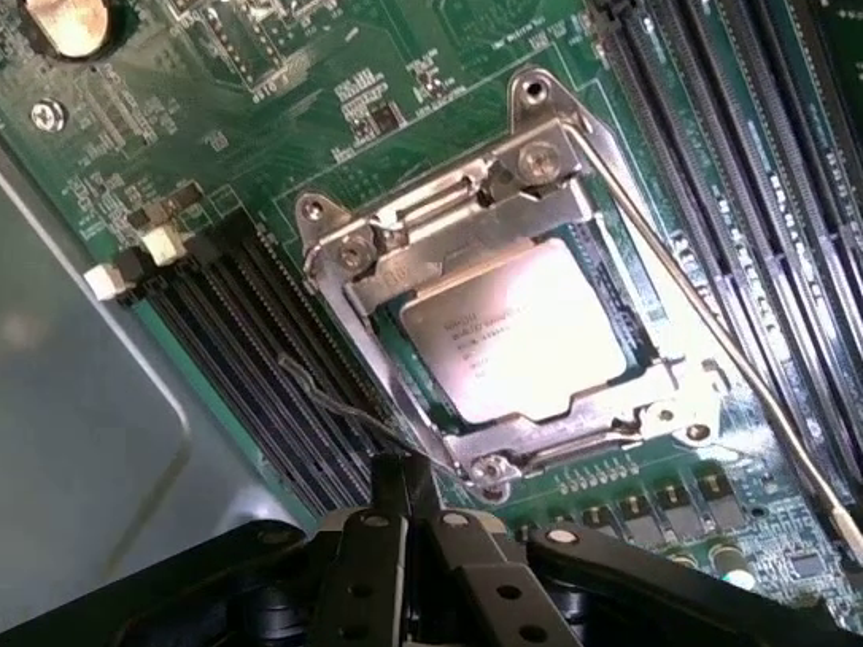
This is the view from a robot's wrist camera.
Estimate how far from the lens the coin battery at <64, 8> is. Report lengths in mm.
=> 137 mm
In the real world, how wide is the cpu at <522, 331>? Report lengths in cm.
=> 4.3 cm
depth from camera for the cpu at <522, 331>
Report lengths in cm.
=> 14.6 cm
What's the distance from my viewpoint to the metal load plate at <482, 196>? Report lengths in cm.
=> 13.8 cm
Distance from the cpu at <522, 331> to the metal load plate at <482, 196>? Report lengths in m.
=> 0.033 m
